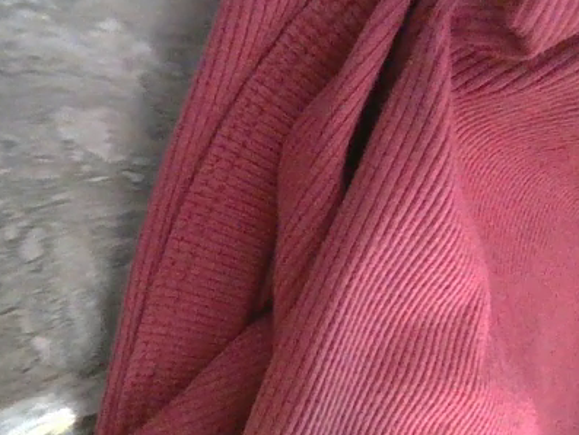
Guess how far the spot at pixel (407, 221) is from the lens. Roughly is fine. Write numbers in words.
Ninety-seven millimetres.

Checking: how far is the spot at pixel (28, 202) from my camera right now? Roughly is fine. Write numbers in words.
Ninety-one millimetres.

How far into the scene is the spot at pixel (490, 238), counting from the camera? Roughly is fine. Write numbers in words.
One hundred forty-four millimetres.

